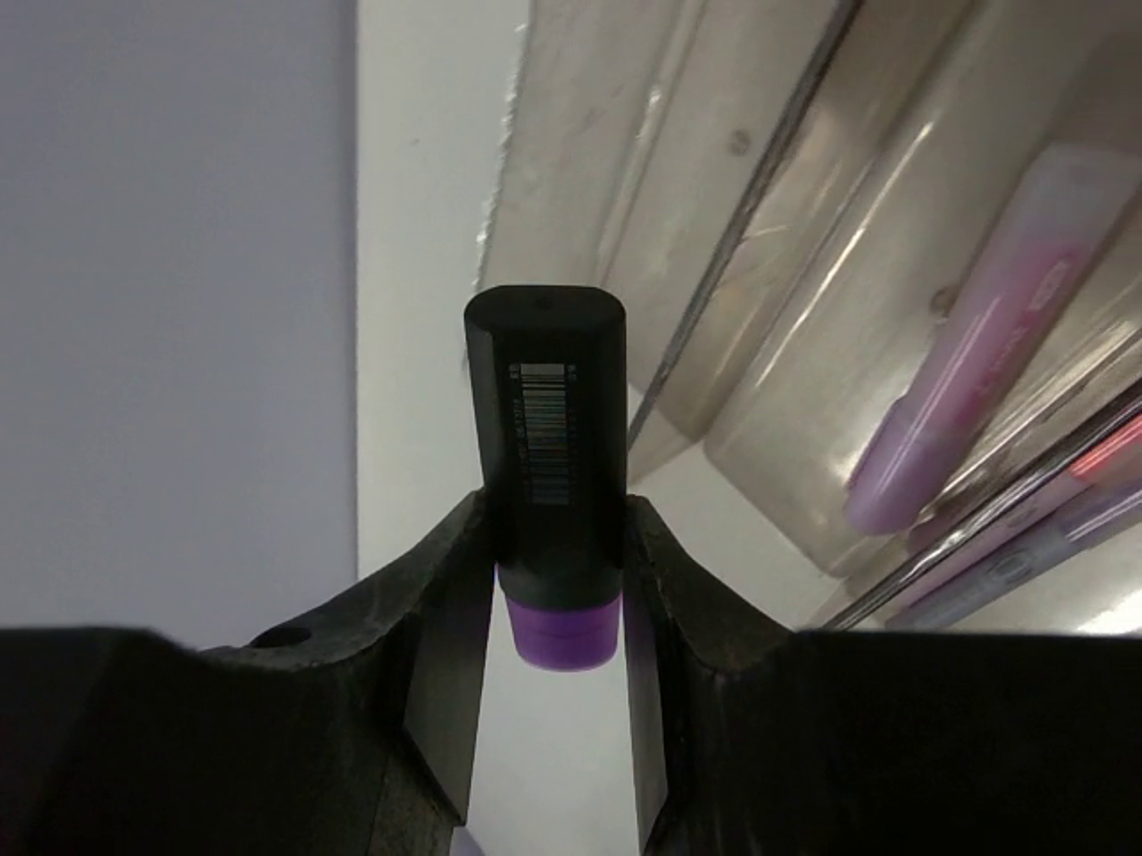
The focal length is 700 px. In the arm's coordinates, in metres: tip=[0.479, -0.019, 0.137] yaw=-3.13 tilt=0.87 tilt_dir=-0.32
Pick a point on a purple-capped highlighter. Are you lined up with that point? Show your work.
Purple-capped highlighter: pixel (548, 448)
Where the gripper would land, going straight down: (856, 336)
Error right in the picture ≈ 0.013 m (measured parallel to the ground, though from here the point appears left of the landing spot)
Error up in the picture ≈ 0.032 m (measured parallel to the ground, though from here the point appears below the landing spot)
Picture right, in the arm's axes = (cos(yaw), sin(yaw)) = (cos(-3.13), sin(-3.13)) = (-1.000, -0.012)
Picture up, in the arm's axes = (-sin(yaw), cos(yaw)) = (0.012, -1.000)
Move = error right × picture right + error up × picture up = 0.013 × (-1.000, -0.012) + 0.032 × (0.012, -1.000) = (-0.013, -0.032) m
Goal = tip + move = (0.479, -0.019) + (-0.013, -0.032) = (0.466, -0.051) m
Distance to move = √((-0.013)² + (-0.032)²) = 0.035 m
Lined up (within 0.02 m)? 0.035 ≥ 0.02, so no
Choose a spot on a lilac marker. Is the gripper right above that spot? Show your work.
Lilac marker: pixel (982, 341)
Where the gripper would land, going straight down: (856, 336)
Error right in the picture ≈ 0.036 m
Error up in the picture ≈ 0.019 m
Picture right, in the arm's axes = (cos(yaw), sin(yaw)) = (cos(-3.13), sin(-3.13)) = (-1.000, -0.012)
Picture up, in the arm's axes = (-sin(yaw), cos(yaw)) = (0.012, -1.000)
Move = error right × picture right + error up × picture up = 0.036 × (-1.000, -0.012) + 0.019 × (0.012, -1.000) = (-0.036, -0.019) m
Goal = tip + move = (0.479, -0.019) + (-0.036, -0.019) = (0.443, -0.038) m
Distance to move = √((-0.036)² + (-0.019)²) = 0.041 m
Lined up (within 0.02 m)? 0.041 ≥ 0.02, so no
